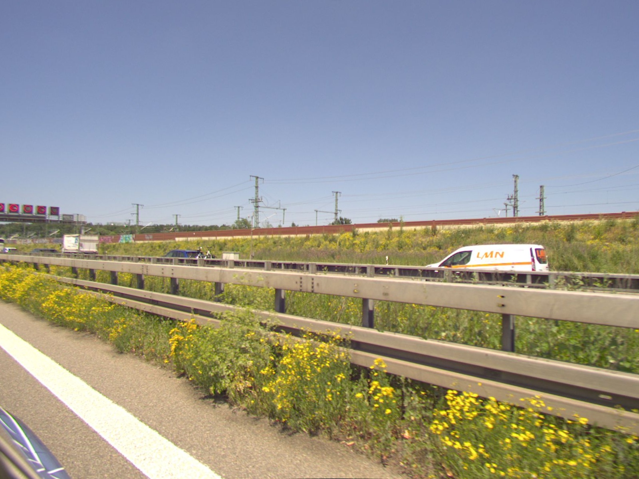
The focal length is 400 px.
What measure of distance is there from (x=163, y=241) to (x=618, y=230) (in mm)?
74322

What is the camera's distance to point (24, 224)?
7116cm

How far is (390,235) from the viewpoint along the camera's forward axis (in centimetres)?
3871

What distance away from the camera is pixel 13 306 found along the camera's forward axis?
10218 millimetres

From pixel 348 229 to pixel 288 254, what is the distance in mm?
7831

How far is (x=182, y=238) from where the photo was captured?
75.0m

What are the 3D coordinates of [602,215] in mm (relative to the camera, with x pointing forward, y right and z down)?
(27928, 20498, -1679)

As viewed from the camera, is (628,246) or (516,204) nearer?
(628,246)

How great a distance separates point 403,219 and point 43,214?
217 ft

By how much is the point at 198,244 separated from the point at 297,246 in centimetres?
2611

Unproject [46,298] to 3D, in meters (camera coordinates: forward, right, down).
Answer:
(8.63, -5.70, 1.20)

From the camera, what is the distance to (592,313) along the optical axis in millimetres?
2347

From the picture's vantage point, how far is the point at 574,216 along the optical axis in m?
29.2

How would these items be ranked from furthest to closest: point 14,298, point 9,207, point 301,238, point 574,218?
1. point 9,207
2. point 301,238
3. point 574,218
4. point 14,298

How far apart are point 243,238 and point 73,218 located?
37649 mm

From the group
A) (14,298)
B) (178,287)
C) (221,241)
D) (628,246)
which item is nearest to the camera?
(178,287)

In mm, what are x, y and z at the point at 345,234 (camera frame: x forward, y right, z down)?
(43977, 2947, -541)

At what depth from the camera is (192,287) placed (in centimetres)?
883

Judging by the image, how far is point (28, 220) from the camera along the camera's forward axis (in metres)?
71.0

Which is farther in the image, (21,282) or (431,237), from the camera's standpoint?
(431,237)

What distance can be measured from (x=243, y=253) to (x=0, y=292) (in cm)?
4163

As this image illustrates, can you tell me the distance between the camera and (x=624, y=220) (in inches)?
1012
